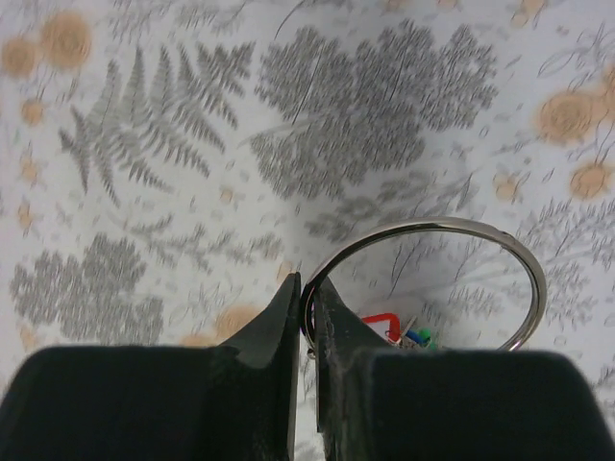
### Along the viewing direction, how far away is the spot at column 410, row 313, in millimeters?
239 millimeters

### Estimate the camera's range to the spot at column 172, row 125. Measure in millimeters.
254 millimeters

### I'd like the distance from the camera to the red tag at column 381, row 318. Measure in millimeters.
241 millimeters

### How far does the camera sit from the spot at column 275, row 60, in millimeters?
237 millimeters

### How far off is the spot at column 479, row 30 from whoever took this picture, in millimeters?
216 millimeters

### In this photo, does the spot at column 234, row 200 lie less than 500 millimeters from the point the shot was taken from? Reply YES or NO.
YES

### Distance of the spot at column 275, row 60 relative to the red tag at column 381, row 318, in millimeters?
177 millimeters

